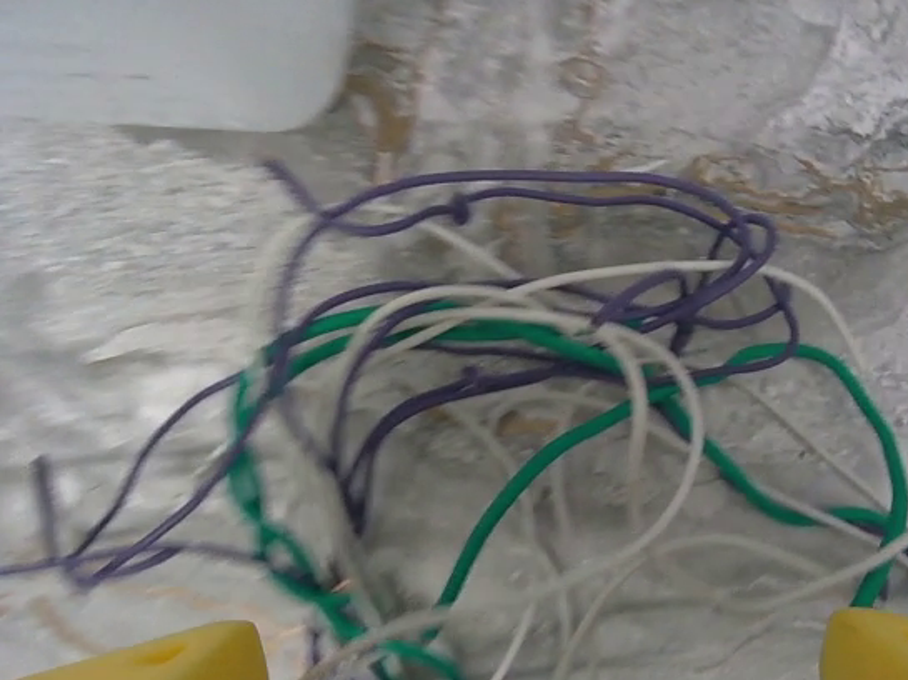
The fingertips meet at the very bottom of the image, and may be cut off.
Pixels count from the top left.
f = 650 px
What is the depth gap between the gripper fingertips and the white basket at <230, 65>, along the approach direction only? Round it.
0.11 m
What is the depth gap between the gripper fingertips and the small knot at <460, 212>, along the approach direction only? Round it.
0.09 m
The small knot at <460, 212>, relative to the gripper: left side or right side?
Left
vertical offset of the white basket from the tool axis in the tool frame? Round it.
Up: 0.08 m
